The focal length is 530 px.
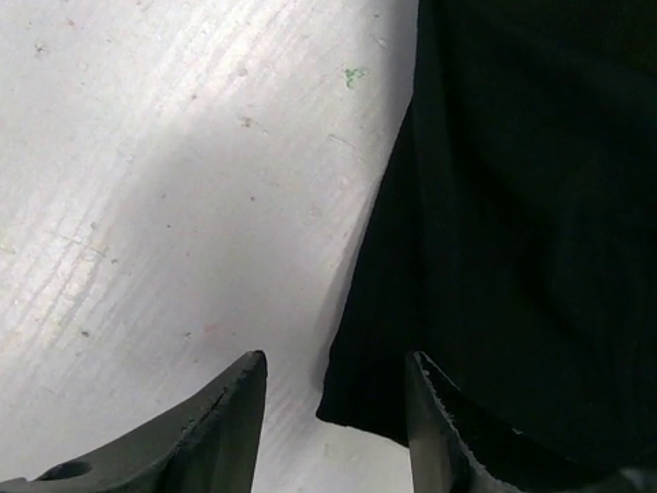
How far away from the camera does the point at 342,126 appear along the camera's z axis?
0.516ft

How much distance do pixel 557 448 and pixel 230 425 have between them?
0.441 feet

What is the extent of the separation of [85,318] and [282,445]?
0.237ft

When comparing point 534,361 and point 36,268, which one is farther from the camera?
point 534,361

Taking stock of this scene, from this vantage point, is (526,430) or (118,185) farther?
(526,430)

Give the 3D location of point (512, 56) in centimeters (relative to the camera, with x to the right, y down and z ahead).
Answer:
(5.3, -5.5, 15.2)

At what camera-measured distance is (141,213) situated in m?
0.152

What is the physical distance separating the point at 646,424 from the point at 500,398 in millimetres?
60

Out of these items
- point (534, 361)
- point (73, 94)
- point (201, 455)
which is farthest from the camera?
point (534, 361)

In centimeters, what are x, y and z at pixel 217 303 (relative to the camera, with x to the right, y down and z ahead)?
(-3.3, 1.7, 16.1)

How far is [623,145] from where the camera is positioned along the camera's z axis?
0.159 meters

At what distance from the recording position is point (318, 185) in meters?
0.159

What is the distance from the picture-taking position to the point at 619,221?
0.541 ft

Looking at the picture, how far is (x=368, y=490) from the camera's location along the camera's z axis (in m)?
0.181

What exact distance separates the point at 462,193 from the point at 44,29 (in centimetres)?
12.0

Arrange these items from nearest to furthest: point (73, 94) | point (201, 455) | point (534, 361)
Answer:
point (201, 455) → point (73, 94) → point (534, 361)

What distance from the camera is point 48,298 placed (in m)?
0.152

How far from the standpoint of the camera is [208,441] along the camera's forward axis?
0.285ft

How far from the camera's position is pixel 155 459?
0.077 meters

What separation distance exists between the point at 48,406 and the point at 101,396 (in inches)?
0.58

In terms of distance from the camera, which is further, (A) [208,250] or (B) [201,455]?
(A) [208,250]

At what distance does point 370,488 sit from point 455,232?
0.094 metres

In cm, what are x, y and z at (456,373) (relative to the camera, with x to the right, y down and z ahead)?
(4.1, 4.1, 16.8)
